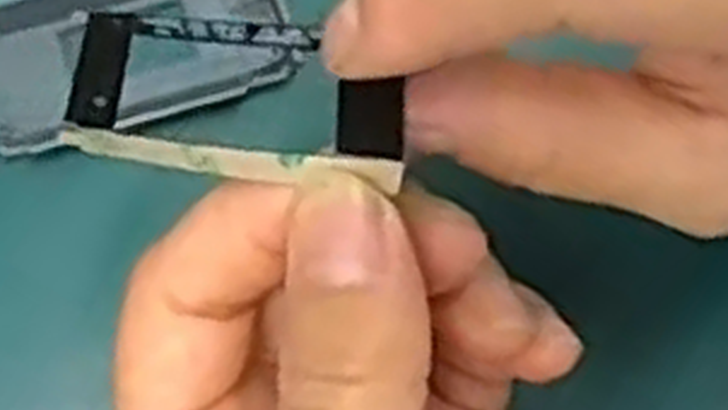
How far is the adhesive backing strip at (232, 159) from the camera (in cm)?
21.6
